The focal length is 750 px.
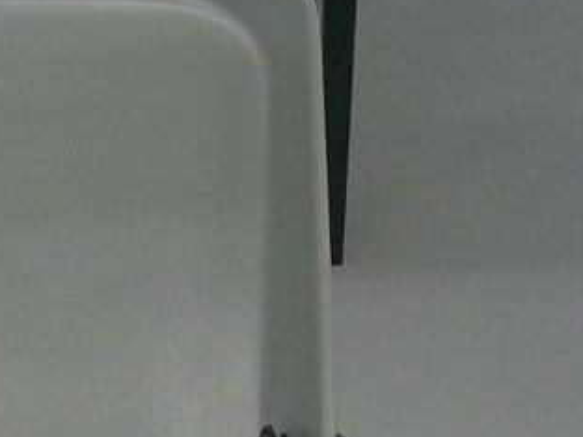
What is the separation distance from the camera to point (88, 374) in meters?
0.106

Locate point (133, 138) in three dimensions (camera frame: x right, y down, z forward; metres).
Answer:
(-0.028, -0.014, 0.132)

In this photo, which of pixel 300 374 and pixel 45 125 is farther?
pixel 45 125

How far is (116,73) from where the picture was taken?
5.53 inches

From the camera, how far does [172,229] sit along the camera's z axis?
122 mm

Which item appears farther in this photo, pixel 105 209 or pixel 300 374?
pixel 105 209

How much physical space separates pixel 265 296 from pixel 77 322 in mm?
29

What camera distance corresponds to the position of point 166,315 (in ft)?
0.366

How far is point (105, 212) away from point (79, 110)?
0.94 inches

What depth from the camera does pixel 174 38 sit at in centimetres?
14.5

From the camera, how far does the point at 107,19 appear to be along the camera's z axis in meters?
0.147

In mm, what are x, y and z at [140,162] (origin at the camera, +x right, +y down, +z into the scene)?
(-26, -10, 130)

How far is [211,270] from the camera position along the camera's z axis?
117 millimetres

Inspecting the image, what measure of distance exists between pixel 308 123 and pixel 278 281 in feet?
0.080

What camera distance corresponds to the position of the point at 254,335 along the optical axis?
0.114 m

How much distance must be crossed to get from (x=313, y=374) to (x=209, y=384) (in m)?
0.024

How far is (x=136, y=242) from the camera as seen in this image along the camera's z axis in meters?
0.120

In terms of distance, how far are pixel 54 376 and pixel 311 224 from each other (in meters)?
0.044

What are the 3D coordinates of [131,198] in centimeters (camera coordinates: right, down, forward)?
(-2.7, -0.4, 12.5)
